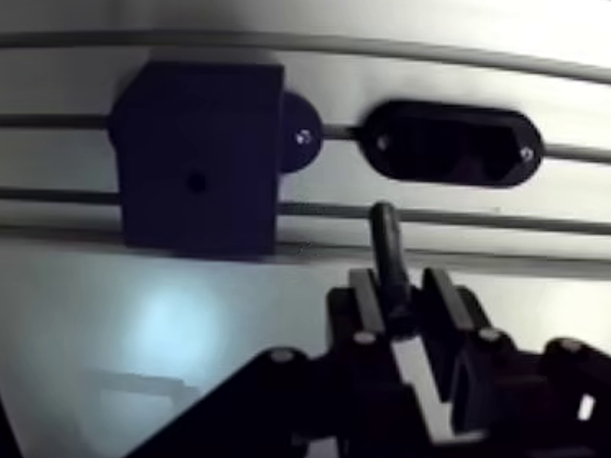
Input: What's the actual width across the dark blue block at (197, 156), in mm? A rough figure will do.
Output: About 77 mm, judging by the image.
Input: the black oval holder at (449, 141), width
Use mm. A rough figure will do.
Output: Around 43 mm across.
